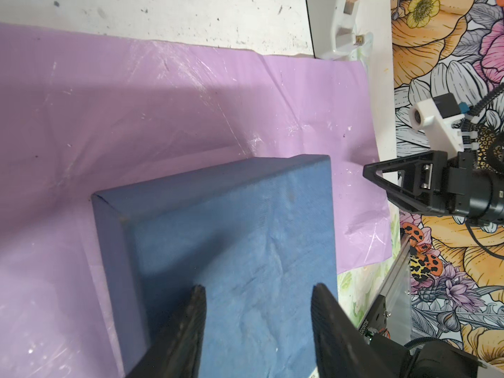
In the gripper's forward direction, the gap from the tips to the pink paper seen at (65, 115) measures 0.060 metres.
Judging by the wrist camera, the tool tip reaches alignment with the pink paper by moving up.
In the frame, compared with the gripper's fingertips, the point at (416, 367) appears lower.
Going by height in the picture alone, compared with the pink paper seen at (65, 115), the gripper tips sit lower.
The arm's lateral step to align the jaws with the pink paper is 0.099 metres to the left.
